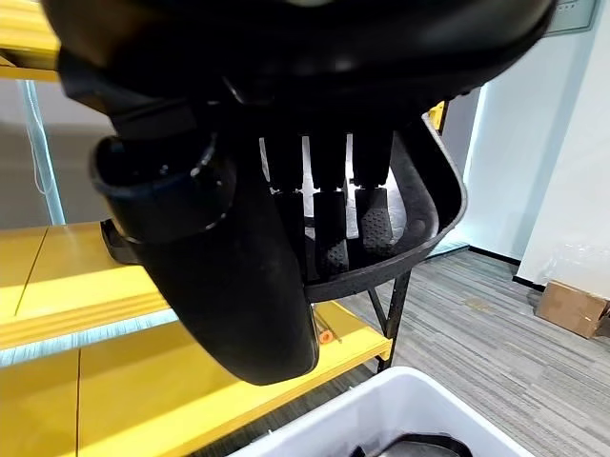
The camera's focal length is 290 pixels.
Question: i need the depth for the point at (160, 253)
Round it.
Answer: Approx. 6 cm

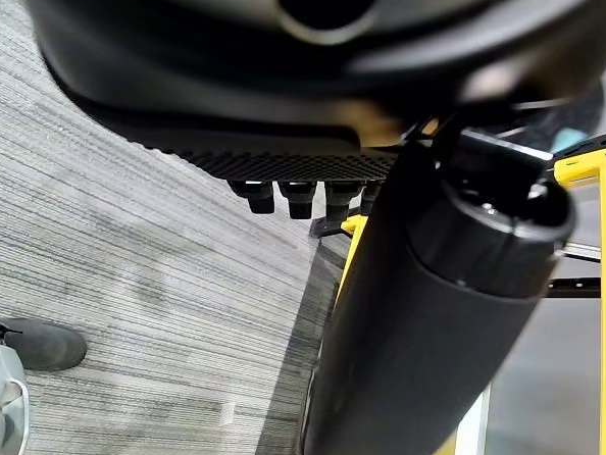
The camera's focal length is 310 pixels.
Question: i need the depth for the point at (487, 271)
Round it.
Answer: Approx. 5 cm

